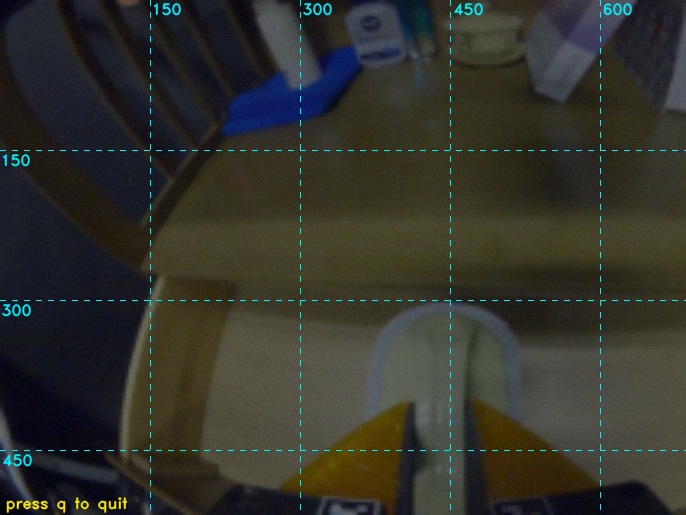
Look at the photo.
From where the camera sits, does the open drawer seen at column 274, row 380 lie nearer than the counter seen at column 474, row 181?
nope
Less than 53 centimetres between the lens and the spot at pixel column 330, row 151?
yep
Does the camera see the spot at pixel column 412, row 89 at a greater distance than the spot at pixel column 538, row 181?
yep
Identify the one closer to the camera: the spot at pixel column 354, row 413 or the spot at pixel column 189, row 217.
the spot at pixel column 354, row 413
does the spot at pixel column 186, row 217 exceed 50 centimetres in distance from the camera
nope
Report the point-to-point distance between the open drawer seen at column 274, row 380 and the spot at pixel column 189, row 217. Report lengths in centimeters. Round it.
around 19 centimetres
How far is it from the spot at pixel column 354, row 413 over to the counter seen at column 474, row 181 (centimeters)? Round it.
around 23 centimetres
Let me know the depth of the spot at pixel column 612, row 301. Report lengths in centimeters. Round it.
around 23 centimetres
